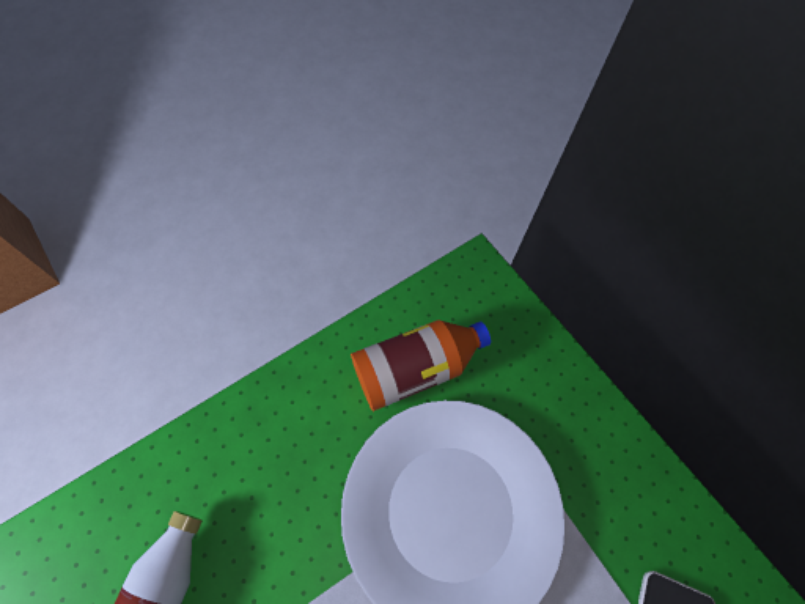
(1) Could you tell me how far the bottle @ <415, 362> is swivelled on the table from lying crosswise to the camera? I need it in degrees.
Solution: 23
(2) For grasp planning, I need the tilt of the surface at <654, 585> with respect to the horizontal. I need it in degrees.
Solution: 1
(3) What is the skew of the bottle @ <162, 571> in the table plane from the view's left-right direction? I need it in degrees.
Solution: 72
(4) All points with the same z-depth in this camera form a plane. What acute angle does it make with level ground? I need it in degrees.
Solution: 25
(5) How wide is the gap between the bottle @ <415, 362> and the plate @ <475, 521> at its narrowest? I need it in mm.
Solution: 12
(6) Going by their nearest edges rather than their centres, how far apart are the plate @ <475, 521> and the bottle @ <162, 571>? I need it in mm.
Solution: 140
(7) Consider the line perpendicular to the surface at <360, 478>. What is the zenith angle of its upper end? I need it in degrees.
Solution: 21
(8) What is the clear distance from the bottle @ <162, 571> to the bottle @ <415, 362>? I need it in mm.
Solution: 205
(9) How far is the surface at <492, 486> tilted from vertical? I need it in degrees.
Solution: 90
